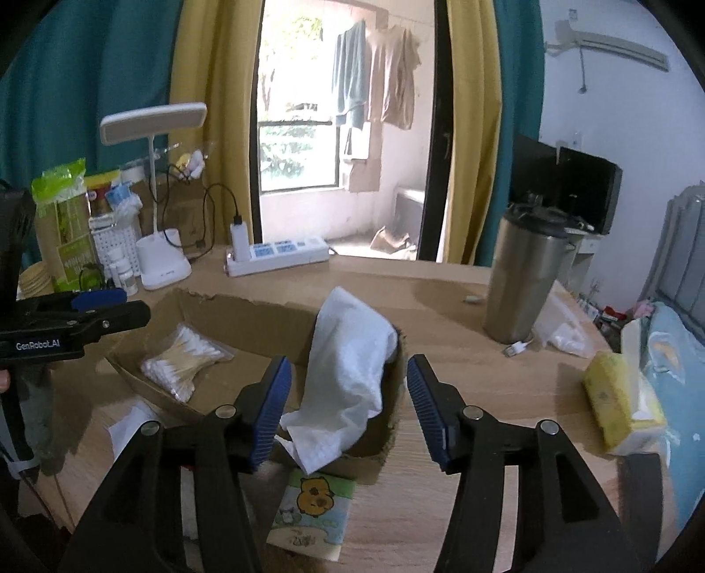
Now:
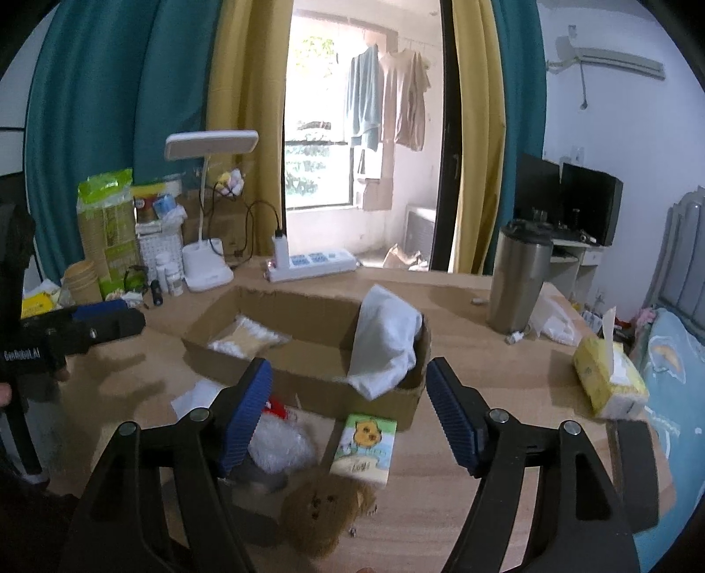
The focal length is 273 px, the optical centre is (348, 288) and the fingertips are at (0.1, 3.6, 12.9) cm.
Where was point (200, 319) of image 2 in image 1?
[131, 333]
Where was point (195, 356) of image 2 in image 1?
[126, 378]
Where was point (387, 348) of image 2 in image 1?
[341, 389]
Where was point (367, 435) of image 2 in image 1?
[315, 499]
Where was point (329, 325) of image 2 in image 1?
[282, 335]
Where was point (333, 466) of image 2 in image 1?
[271, 535]
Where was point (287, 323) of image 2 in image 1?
[233, 334]
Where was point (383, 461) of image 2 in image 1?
[334, 534]
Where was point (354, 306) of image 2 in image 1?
[309, 316]
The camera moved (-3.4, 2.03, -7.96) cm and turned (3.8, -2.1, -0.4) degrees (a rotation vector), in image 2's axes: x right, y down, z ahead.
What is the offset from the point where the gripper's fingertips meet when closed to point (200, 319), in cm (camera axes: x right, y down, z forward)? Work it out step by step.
Same point in image 1: (131, 333)
Lens distortion: too large to triangulate
Depth ≈ 29.3 cm
Right of the camera ≈ -17.9 cm
Down from the camera ≈ 3.8 cm
From the fingertips = (right, down, depth) − fingertips = (-17.9, 3.8, 29.3) − (0.1, 3.6, 12.9) = (-18.0, 0.2, 16.4) cm
Would closing now pinch that exact spot? no
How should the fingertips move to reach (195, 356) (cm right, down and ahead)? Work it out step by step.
Same point in image 1: (126, 378)
Lens distortion: too large to triangulate
Depth ≈ 26.7 cm
Right of the camera ≈ -17.4 cm
Down from the camera ≈ 7.8 cm
From the fingertips = (right, down, depth) − fingertips = (-17.4, 7.8, 26.7) − (0.1, 3.6, 12.9) = (-17.5, 4.2, 13.8) cm
Would closing now pinch that exact spot? no
